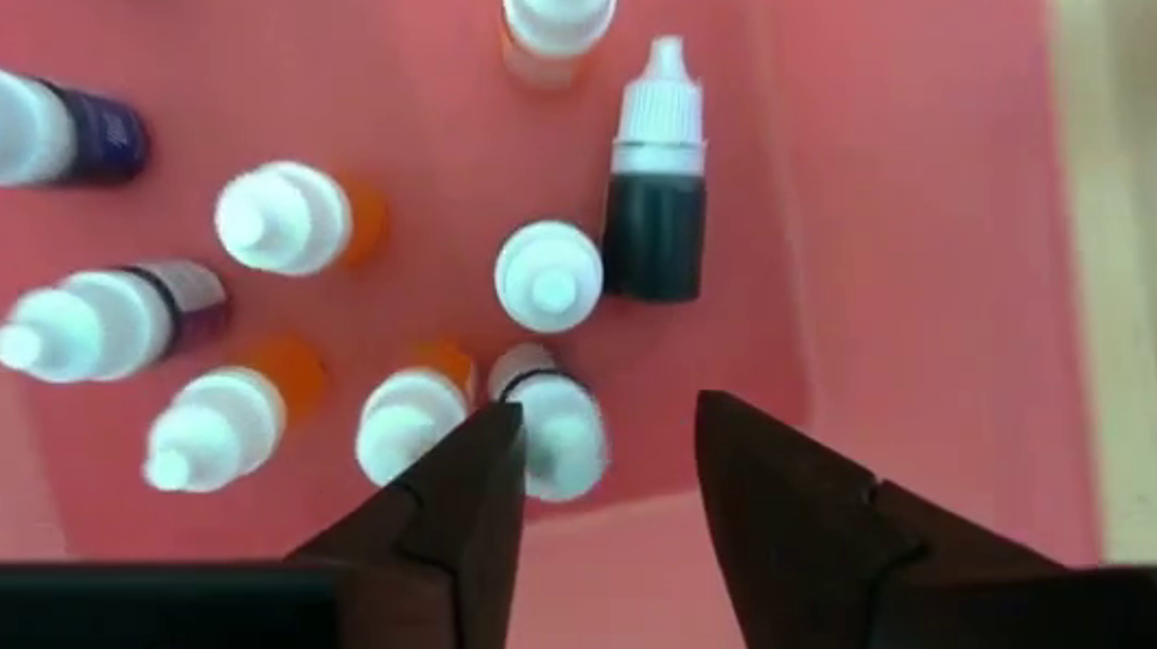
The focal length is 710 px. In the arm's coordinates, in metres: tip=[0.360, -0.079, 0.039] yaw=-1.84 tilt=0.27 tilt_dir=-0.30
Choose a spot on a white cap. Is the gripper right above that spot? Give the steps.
White cap: pixel (547, 275)
Where the gripper would land: (606, 401)
Gap right in the picture: about -0.010 m
Gap up in the picture: about 0.022 m
Picture right, in the arm's axes = (cos(yaw), sin(yaw)) = (cos(-1.84), sin(-1.84)) = (-0.266, -0.964)
Picture up, in the arm's axes = (-sin(yaw), cos(yaw)) = (0.964, -0.266)
Move = gap right * picture right + gap up * picture up = -0.010 * (-0.266, -0.964) + 0.022 * (0.964, -0.266) = (0.024, 0.004) m
New position = tip + move = (0.360, -0.079) + (0.024, 0.004) = (0.384, -0.075) m
Length of the move = sqrt(0.024^2 + 0.004^2) = 0.024 m
Lined up (within 0.02 m)? 0.024 >= 0.02, so no
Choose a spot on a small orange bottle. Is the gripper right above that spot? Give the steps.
Small orange bottle: pixel (417, 406)
Where the gripper would land: (606, 401)
Gap right in the picture: about -0.031 m
Gap up in the picture: about 0.001 m
Picture right, in the arm's axes = (cos(yaw), sin(yaw)) = (cos(-1.84), sin(-1.84)) = (-0.266, -0.964)
Picture up, in the arm's axes = (-sin(yaw), cos(yaw)) = (0.964, -0.266)
Move = gap right * picture right + gap up * picture up = -0.031 * (-0.266, -0.964) + 0.001 * (0.964, -0.266) = (0.009, 0.030) m
New position = tip + move = (0.360, -0.079) + (0.009, 0.030) = (0.369, -0.049) m
Length of the move = sqrt(0.009^2 + 0.030^2) = 0.031 m
Lined up (within 0.02 m)? 0.031 >= 0.02, so no
